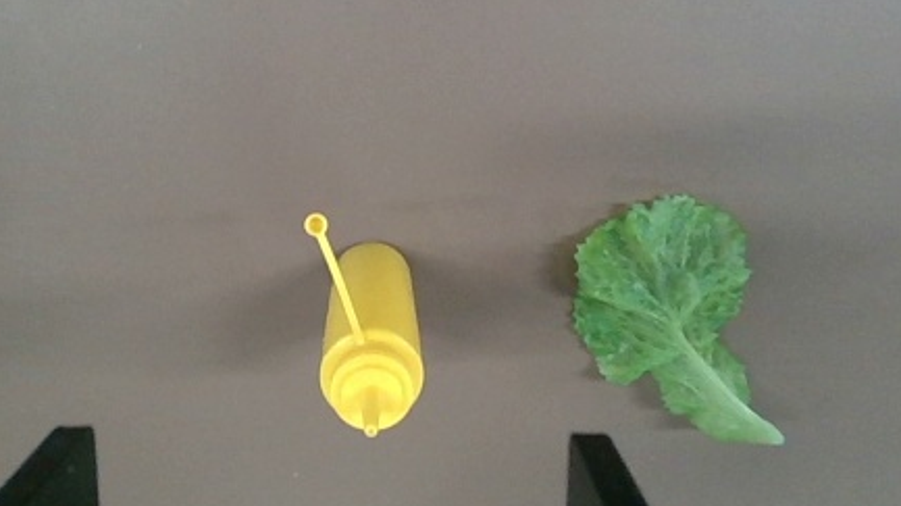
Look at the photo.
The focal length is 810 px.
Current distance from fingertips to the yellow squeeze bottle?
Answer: 20.4cm
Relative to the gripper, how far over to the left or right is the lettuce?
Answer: 17.9cm right
